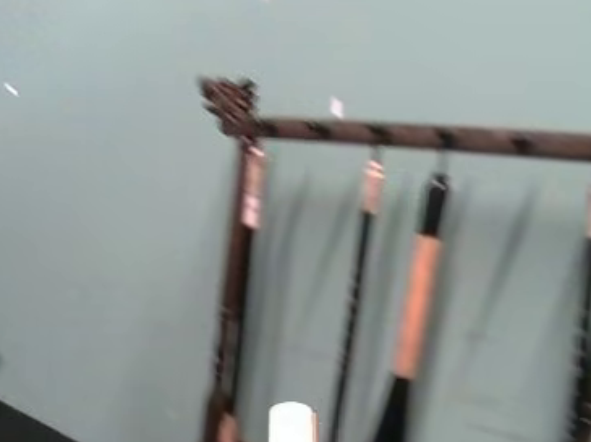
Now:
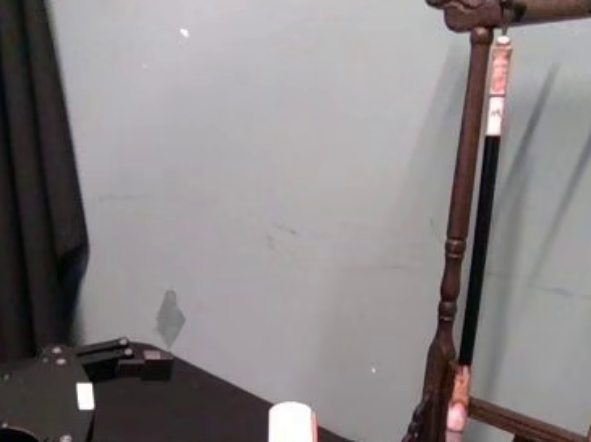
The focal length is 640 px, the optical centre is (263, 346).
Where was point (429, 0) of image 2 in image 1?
[209, 108]
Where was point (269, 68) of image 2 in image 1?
[87, 136]
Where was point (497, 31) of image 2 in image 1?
[258, 143]
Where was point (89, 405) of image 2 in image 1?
out of view
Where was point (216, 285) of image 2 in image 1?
[32, 330]
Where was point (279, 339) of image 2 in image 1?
[89, 384]
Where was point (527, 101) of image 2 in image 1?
[290, 196]
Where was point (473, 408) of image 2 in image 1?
out of view
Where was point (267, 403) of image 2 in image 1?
out of view
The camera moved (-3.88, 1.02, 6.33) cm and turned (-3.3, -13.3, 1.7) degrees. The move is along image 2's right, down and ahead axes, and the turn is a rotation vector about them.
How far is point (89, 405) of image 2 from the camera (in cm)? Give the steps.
In image 1: out of view, so can't triangulate
Depth by eye ≈ 32.1 cm
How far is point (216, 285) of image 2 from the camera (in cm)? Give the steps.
In image 1: (32, 330)
Lens distortion: small
Without the rotation = (32, 330) rotated by (3.3, 13.3, -1.7) degrees = (188, 299)
Parallax in x = 188 - 216 = -28 px
Pixels from centre = 188 - 263 = -75 px
Depth = (focal length · move right - pixels from centre · move ahead) / parallax = (640 · (-3.88) - (-75) · 6.33) / (-28) = (-2483.2 - (-474.75)) / (-28) = -2008.45 / (-28) = 71.7 cm
